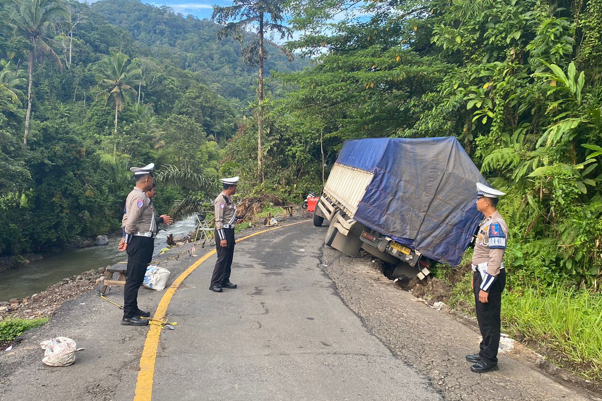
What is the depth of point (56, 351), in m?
4.10
